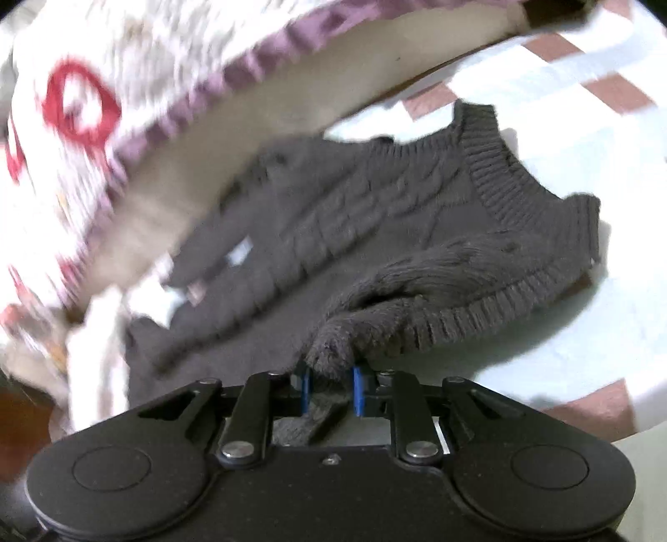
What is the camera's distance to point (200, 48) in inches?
11.66

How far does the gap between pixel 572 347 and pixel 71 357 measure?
1138 millimetres

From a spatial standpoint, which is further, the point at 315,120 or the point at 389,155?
the point at 315,120

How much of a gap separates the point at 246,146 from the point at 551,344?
0.50 metres

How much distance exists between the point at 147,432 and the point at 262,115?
474 mm

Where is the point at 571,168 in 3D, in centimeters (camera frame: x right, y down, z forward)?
(20.5, -10.2, 19.2)

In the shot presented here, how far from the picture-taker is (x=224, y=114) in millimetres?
410

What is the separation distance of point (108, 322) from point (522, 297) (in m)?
0.91

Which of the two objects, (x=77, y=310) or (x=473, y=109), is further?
(x=77, y=310)

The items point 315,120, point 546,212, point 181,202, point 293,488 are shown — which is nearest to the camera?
point 293,488

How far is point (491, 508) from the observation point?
3.7 centimetres

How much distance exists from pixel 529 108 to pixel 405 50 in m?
0.20

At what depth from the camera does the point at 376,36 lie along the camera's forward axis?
313 mm

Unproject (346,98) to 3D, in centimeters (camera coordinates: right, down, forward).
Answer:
(2.3, -28.3, 40.1)

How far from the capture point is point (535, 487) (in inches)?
1.54

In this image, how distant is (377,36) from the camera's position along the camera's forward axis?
31.4cm

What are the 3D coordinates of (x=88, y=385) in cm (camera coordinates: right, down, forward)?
(-60.3, 24.1, 57.2)

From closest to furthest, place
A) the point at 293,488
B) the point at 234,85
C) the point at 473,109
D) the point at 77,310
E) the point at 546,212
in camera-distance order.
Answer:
the point at 293,488, the point at 546,212, the point at 473,109, the point at 234,85, the point at 77,310

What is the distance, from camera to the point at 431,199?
8.93 inches

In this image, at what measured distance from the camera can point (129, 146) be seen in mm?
372

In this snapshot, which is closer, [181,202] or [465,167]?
[465,167]

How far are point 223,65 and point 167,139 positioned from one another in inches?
6.36

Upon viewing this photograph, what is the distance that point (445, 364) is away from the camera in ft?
0.60
